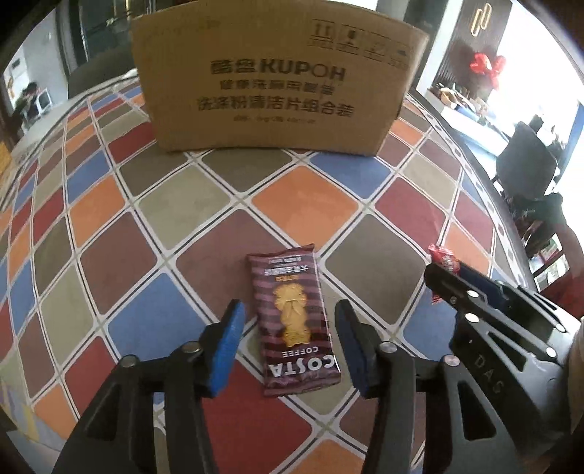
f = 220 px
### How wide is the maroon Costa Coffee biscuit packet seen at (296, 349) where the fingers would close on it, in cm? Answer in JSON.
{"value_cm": 4.0}

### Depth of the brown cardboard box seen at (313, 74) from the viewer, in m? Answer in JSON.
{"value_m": 0.133}

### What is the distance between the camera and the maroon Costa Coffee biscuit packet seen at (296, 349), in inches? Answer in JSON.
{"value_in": 4.7}

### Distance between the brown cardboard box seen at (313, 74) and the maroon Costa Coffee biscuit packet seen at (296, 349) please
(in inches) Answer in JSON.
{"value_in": 7.5}

